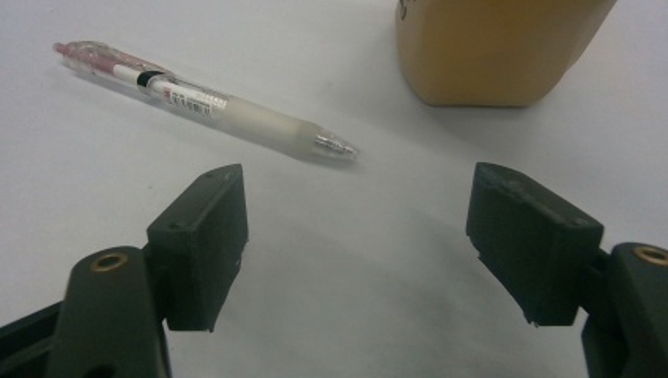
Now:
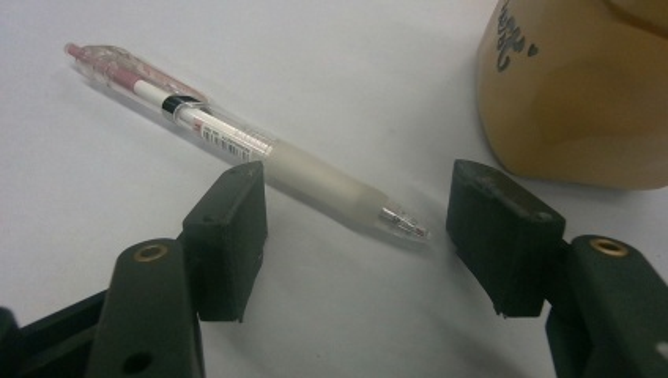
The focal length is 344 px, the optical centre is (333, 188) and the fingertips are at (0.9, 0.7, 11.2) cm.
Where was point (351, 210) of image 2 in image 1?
[293, 143]
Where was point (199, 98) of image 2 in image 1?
[166, 72]
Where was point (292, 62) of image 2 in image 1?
[243, 39]
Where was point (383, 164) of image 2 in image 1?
[325, 110]
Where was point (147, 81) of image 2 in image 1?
[123, 64]
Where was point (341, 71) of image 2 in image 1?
[284, 42]
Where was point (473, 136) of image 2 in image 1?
[399, 82]
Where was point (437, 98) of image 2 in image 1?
[367, 56]
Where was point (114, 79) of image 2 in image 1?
[96, 66]
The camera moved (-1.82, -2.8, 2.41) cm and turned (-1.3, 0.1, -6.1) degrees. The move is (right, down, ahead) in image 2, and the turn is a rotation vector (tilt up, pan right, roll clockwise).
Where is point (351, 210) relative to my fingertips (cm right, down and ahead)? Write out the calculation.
In image 1: (293, 143)
Lens distortion: small
With the camera's turn undone = (293, 143) rotated by (1.3, -0.1, 6.1) degrees = (298, 131)
Disparity in y = 131 - 210 = -79 px
Pixels from centre = 131 - 188 = -57 px
Depth = (focal length * move down - pixels from centre * move ahead) / disparity = (344 * (-2.8) - (-57) * 2.41) / (-79) = (-963.2 - (-137.37)) / (-79) = -825.83 / (-79) = 10.5 cm
Right of the camera = (x - centre x) * depth / focal length = (351 - 333) * 10.5 / 344 = 0.5 cm
Down from the camera = (y - centre y) * depth / focal length = (210 - 188) * 10.5 / 344 = 0.7 cm
From the fingertips = (right, down, depth) - fingertips = (0.5, 0.7, 10.5) - (0.9, 0.7, 11.2) = (-0.4, 0.0, -0.7) cm
Between the fingers? yes
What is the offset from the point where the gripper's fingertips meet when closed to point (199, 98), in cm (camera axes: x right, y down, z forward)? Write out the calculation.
In image 1: (166, 72)
Lens distortion: small
With the camera's turn undone = (166, 72) rotated by (1.3, -0.1, 6.1) degrees = (178, 46)
Disparity in y = 46 - 98 = -52 px
Pixels from centre = 46 - 188 = -142 px
Depth = (focal length * move down - pixels from centre * move ahead) / disparity = (344 * (-2.8) - (-142) * 2.41) / (-52) = (-963.2 - (-342.22)) / (-52) = -620.98 / (-52) = 11.9 cm
Right of the camera = (x - centre x) * depth / focal length = (199 - 333) * 11.9 / 344 = -4.6 cm
Down from the camera = (y - centre y) * depth / focal length = (98 - 188) * 11.9 / 344 = -3.1 cm
From the fingertips = (right, down, depth) - fingertips = (-4.6, -3.1, 11.9) - (0.9, 0.7, 11.2) = (-5.5, -3.8, 0.7) cm
Between the fingers? no
